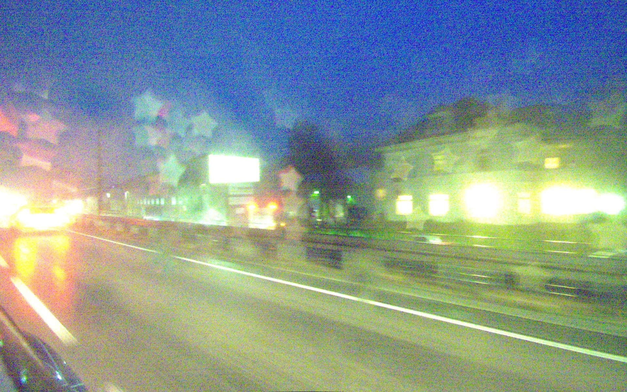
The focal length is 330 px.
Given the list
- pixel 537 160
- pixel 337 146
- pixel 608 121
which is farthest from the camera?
pixel 337 146

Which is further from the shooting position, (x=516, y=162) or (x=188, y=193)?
(x=188, y=193)

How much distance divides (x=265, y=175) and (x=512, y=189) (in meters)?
24.8

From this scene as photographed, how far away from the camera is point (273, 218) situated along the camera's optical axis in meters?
38.3

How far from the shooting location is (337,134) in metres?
56.0

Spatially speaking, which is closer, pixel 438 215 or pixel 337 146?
pixel 438 215

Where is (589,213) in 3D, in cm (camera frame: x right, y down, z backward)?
(2734, 176, -3171)

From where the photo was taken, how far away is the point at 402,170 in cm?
3327

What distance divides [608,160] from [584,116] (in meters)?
4.07

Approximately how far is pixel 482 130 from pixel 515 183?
5.17 m

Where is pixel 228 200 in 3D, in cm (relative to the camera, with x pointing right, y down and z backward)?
(-1326, 82, -5412)

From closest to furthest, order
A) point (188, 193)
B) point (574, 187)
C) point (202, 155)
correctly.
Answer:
point (574, 187), point (202, 155), point (188, 193)

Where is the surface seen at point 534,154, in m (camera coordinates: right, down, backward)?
(21.44, -3.73, -31.00)

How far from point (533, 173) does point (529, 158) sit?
1.52 m

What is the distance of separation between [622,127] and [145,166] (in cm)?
4586

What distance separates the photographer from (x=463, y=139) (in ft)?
101

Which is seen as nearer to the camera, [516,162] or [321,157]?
[516,162]

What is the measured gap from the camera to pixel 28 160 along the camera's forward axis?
11.0ft

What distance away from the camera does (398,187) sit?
110 ft

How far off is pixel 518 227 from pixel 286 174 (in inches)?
1180

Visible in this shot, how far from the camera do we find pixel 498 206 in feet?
93.8

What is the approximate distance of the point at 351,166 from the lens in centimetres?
5568

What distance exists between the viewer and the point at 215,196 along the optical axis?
57316 mm
